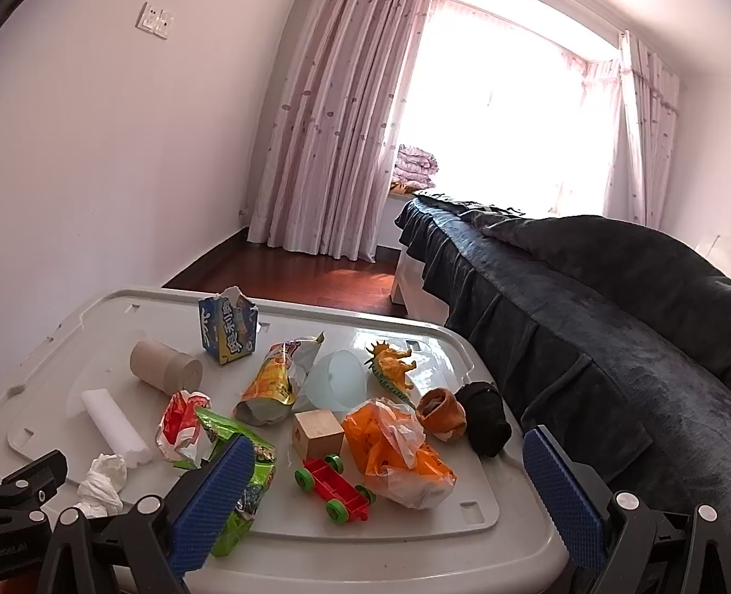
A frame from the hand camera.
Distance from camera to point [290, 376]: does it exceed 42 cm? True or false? False.
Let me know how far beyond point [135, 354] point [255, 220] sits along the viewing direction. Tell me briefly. 168 cm more distance.
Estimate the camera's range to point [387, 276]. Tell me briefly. Point [387, 276] sits about 195 cm away.
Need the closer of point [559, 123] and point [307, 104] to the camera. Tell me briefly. Point [307, 104] is nearer.
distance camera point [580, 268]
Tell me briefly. Approximately 47 cm.
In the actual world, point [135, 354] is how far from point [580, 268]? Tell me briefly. Close to 64 cm.
